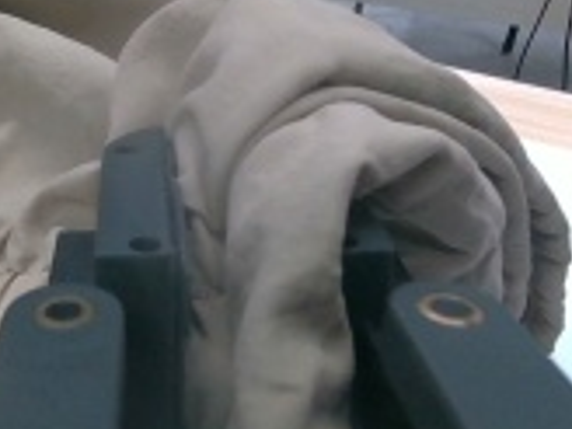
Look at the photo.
Input: Find the distance between the surface at (x=434, y=238) and the camera.
Output: Maybe 10.1 cm.
Input: does the surface at (x=308, y=224) sit further than 4 cm away from the lens
Output: Yes
Input: Looking at this photo, what's the depth of the surface at (x=315, y=113)?
Output: Somewhere near 9.4 cm.
Input: Measure the straight-line distance from the surface at (x=357, y=176) to the surface at (x=434, y=238).
Output: About 1.8 cm, straight-line.
